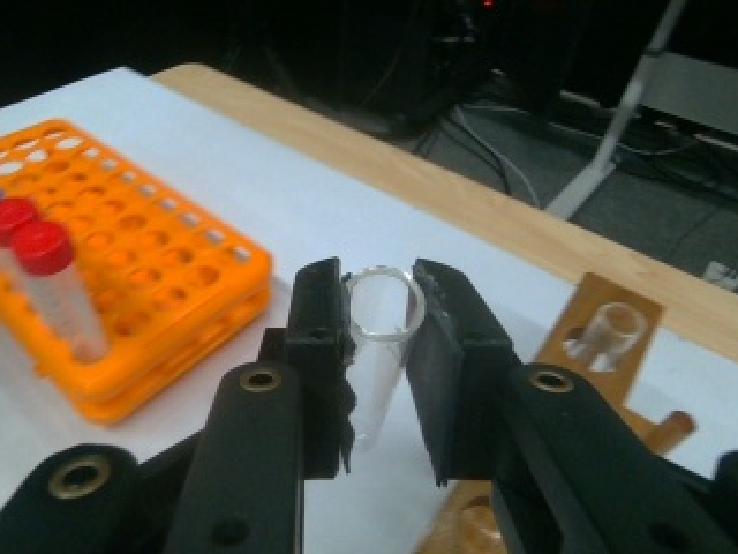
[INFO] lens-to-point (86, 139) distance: 35.3 centimetres
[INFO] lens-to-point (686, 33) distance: 161.4 centimetres
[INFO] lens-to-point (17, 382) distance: 26.2 centimetres
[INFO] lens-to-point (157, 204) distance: 31.2 centimetres
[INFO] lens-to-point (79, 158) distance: 34.0 centimetres
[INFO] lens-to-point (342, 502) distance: 23.8 centimetres
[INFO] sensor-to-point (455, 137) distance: 178.6 centimetres
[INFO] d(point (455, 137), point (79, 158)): 158.4 centimetres
